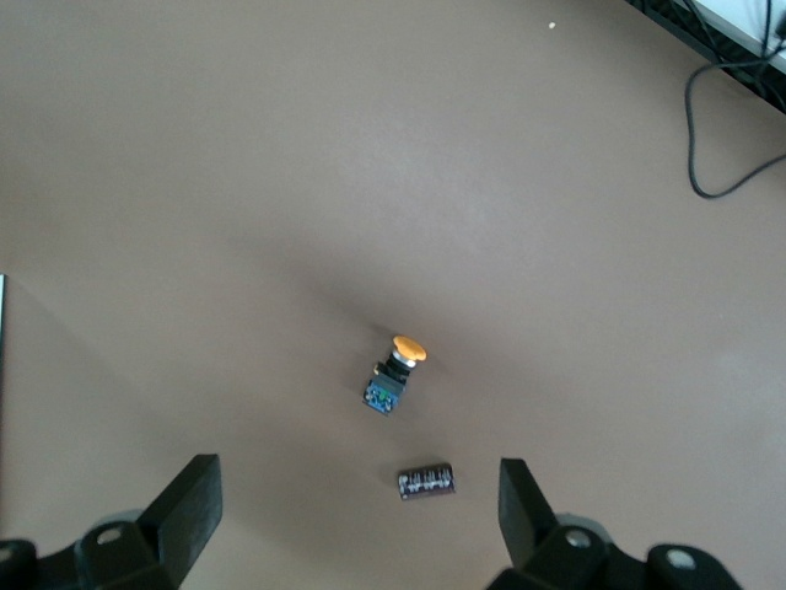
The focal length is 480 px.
sideways move to the yellow button (millimetres; use signs: + is right):
+27
the yellow button forward distance from tips along the gripper's axis (millimetres):
334
